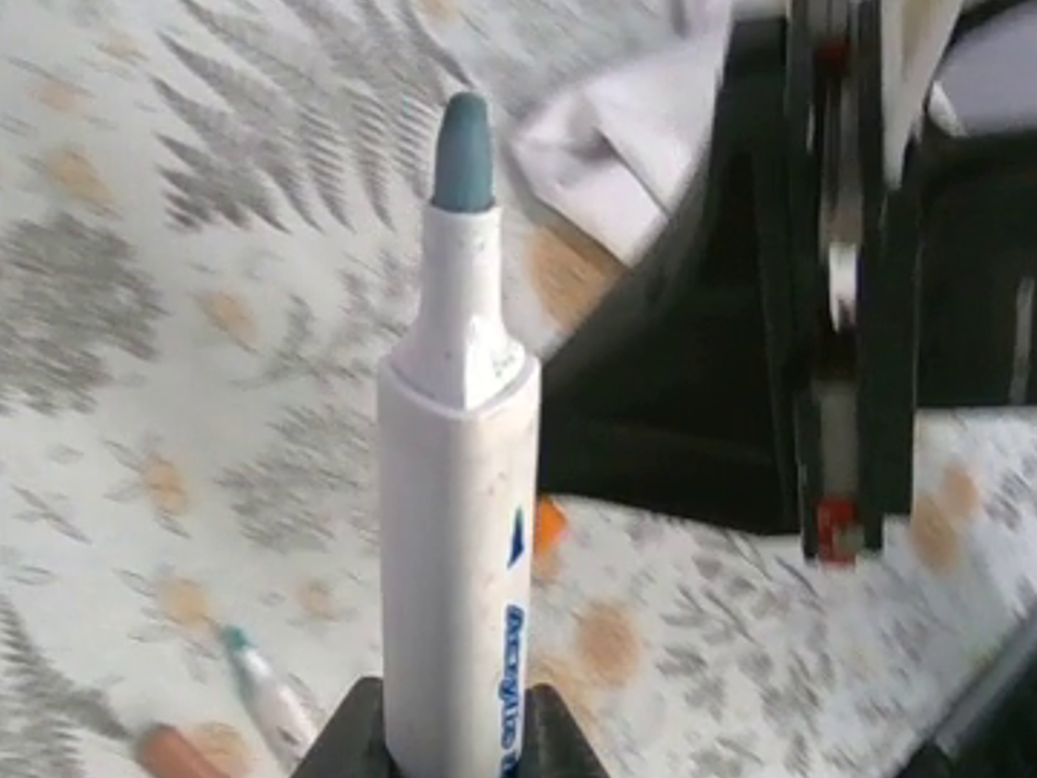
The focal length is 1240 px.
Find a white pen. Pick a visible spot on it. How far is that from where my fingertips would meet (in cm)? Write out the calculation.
Where the fingertips would meet: at (456, 705), depth ≈ 14.9 cm
White pen: at (459, 378), depth ≈ 8.9 cm
Forward = object depth - fingertip depth = 8.9 - 14.9 = -6.0 cm
Right of the fingertips ≈ 0.1 cm
Down from the fingertips ≈ -3.1 cm
Distance = √(forward² + right² + down²) = √((-6.0)² + 0.1² + (-3.1)²) = 6.8 cm
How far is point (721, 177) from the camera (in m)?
0.220
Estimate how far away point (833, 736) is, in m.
0.493
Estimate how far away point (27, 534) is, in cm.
32.4
